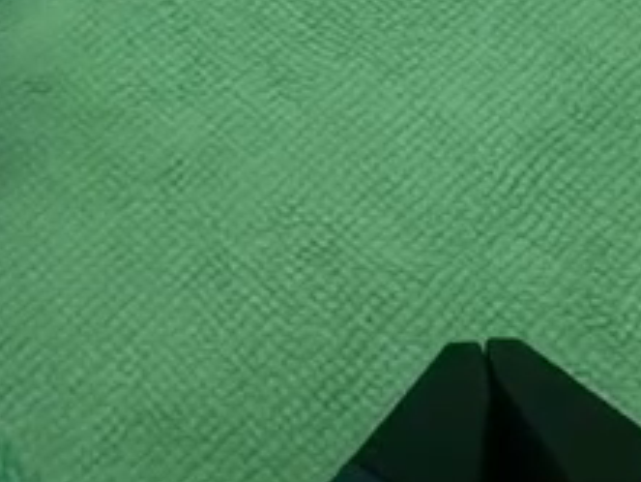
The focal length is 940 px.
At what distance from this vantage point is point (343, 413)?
12.5 centimetres

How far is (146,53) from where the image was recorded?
149 mm

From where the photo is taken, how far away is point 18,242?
0.452ft

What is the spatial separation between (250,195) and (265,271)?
0.01 metres

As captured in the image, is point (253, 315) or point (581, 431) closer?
point (581, 431)

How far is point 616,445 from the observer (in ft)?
0.25

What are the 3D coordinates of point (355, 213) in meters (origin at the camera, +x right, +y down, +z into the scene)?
(0.005, -0.004, 0.135)

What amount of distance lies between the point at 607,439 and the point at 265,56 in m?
0.09

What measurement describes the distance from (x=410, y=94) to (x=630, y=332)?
48 millimetres

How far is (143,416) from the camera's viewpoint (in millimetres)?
127

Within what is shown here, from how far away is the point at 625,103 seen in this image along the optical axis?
13.9 cm

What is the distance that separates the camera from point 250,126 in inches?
5.61

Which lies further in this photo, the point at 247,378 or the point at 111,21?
the point at 111,21

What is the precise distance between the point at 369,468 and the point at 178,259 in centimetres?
6.8

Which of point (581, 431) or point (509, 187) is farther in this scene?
point (509, 187)

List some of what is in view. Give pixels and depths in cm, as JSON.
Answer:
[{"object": "bright green towel", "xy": [558, 94], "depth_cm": 14.0}]

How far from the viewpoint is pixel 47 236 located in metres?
0.14

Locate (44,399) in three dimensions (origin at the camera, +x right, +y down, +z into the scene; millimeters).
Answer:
(-36, 21, 129)
